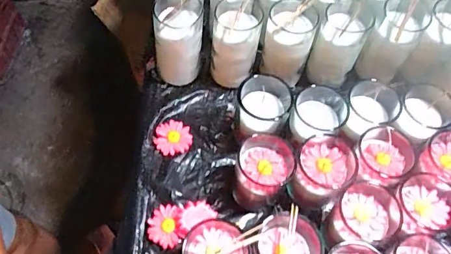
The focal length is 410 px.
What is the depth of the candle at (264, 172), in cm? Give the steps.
Endpoints: (256, 134), (256, 210)
Real span ≈ 9.8 cm
Apparent span = 210 - 134 = 76 px
Depth = focal length * real span / apparent span = 410 * 9.8 / 76 = 52.9 cm
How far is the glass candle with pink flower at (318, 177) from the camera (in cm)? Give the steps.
Endpoints: (291, 197), (347, 144)
Real span ≈ 10.0 cm
Apparent span = sqrt((347 - 291)^2 + (197 - 144)^2) = 77 px
Depth = focal length * real span / apparent span = 410 * 10.0 / 77 = 53.2 cm
